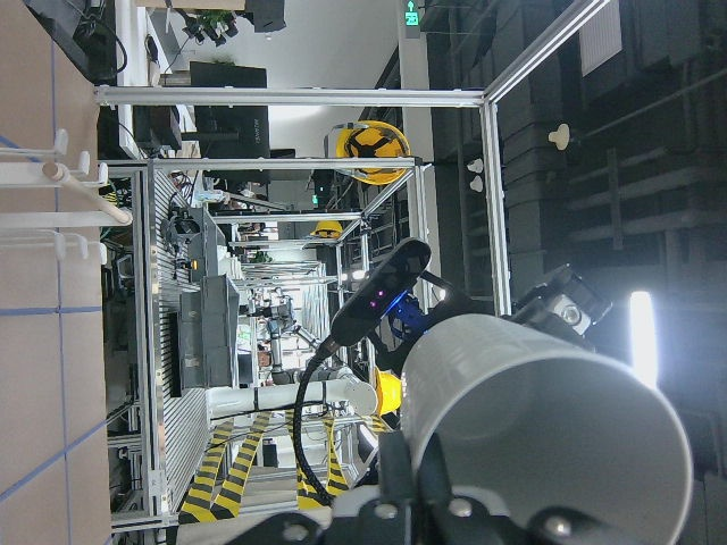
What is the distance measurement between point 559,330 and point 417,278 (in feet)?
0.369

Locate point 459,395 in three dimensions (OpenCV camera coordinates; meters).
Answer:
(0.024, 0.035, 0.148)

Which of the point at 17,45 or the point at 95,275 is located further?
the point at 95,275

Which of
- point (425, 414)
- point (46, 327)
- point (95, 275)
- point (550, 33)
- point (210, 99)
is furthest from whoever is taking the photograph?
point (210, 99)

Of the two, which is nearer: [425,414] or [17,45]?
[425,414]

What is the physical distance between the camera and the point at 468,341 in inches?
7.38

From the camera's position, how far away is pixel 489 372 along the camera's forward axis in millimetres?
150

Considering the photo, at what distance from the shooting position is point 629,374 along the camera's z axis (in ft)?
0.563

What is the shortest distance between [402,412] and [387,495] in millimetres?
76

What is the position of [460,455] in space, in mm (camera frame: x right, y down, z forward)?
(40, 84, 242)

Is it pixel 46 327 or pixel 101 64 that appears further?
pixel 101 64

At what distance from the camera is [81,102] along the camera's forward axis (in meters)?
1.011

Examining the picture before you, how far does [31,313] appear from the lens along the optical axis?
0.779 m

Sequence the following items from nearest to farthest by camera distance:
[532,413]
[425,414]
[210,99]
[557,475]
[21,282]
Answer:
[425,414]
[557,475]
[532,413]
[21,282]
[210,99]

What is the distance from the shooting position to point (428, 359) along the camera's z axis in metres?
0.199

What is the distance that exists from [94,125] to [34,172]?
2.400 feet

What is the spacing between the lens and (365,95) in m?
1.239

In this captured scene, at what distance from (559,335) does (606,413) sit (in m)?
0.070

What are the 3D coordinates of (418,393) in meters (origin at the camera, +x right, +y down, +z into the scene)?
(0.015, 0.041, 0.179)

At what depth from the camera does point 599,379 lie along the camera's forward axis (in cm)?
19.0

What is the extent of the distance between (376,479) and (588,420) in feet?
0.335

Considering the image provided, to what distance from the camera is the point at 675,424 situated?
163 mm

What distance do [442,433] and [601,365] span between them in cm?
9.5
